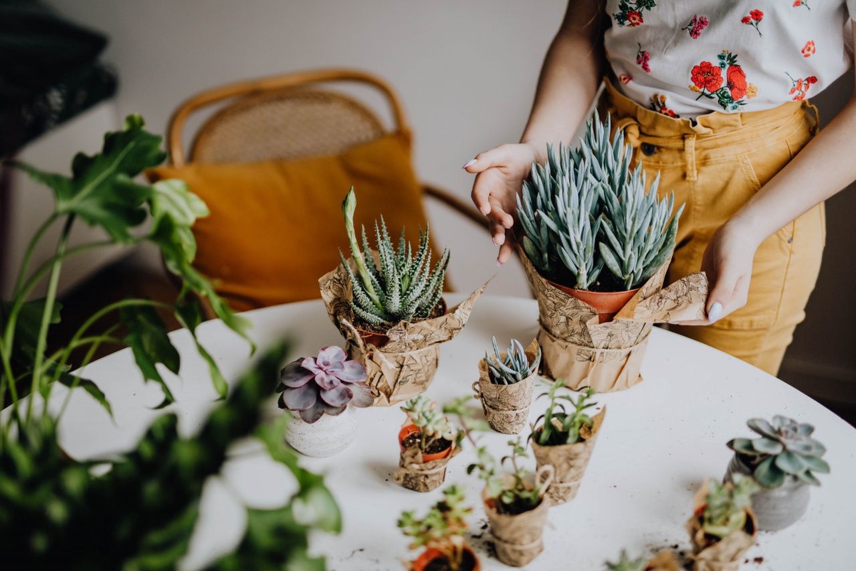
Would you say the yellow high-waisted trousers is behind the mustard cushion, depth-wise, from the camera's view? (yes/no)
Answer:
No
The spot at pixel (398, 8) and the spot at pixel (629, 287): which of them is farther from the lens? Tell me briefly.
Answer:
It would be the spot at pixel (398, 8).
What's the z-distance of the spot at pixel (341, 442) from the camera? Tell me briefly.
Answer:
The depth is 4 feet.
What distance is the spot at pixel (606, 182) from the camera at? Tell me briefly.
Answer:
4 feet, roughly.
